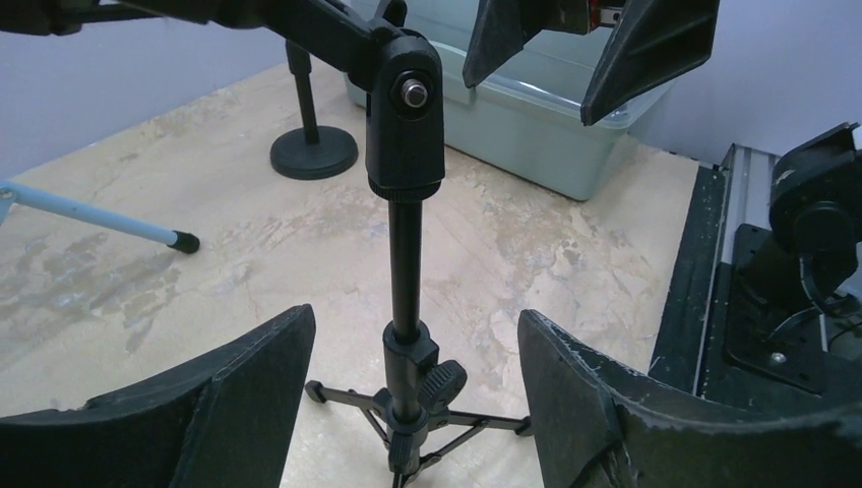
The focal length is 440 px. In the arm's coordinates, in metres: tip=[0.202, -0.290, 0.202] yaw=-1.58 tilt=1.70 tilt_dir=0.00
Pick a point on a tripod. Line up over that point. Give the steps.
Tripod: at (405, 157)
Where the gripper would land: (414, 318)
Offset right in the image ≈ -0.001 m
Offset up in the image ≈ 0.003 m
Image right, in the arm's axes = (cos(yaw), sin(yaw)) = (cos(-1.58), sin(-1.58)) = (-0.009, -1.000)
Image up, in the arm's axes = (-sin(yaw), cos(yaw)) = (1.000, -0.009)
Move = offset right · image right + offset up · image up = -0.001 · (-0.009, -1.000) + 0.003 · (1.000, -0.009) = (0.003, 0.001) m
Goal = tip + move = (0.202, -0.290) + (0.003, 0.001) = (0.205, -0.289) m
Distance to move = √(0.003² + 0.001²) = 0.003 m
Lined up already (within 0.02 m)? 0.003 < 0.02, so yes
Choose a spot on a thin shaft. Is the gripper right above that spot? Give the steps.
Thin shaft: at (405, 212)
Where the gripper would land: (414, 318)
Offset right in the image ≈ -0.002 m
Offset up in the image ≈ 0.008 m
Image right, in the arm's axes = (cos(yaw), sin(yaw)) = (cos(-1.58), sin(-1.58)) = (-0.009, -1.000)
Image up, in the arm's axes = (-sin(yaw), cos(yaw)) = (1.000, -0.009)
Move = offset right · image right + offset up · image up = -0.002 · (-0.009, -1.000) + 0.008 · (1.000, -0.009) = (0.008, 0.002) m
Goal = tip + move = (0.202, -0.290) + (0.008, 0.002) = (0.210, -0.288) m
Distance to move = √(0.008² + 0.002²) = 0.008 m
Lined up (within 0.02 m)? 0.008 < 0.02, so yes
